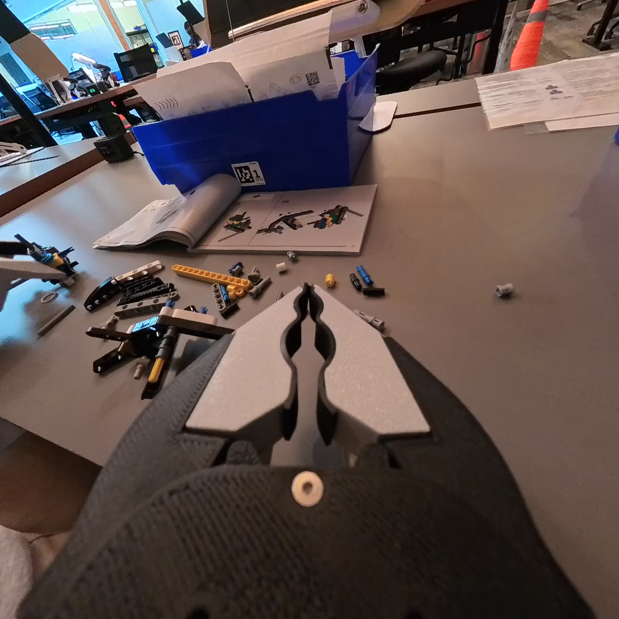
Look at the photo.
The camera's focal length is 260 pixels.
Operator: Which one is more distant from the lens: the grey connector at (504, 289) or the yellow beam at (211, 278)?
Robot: That's the yellow beam.
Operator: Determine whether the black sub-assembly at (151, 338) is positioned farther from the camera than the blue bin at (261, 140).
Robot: Nope.
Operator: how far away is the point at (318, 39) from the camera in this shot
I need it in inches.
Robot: 9 in.
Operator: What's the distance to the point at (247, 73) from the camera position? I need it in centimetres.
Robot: 25 cm or so.
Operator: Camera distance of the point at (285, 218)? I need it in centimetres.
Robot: 30 cm.
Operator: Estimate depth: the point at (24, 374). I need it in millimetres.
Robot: Estimated at 222 mm.
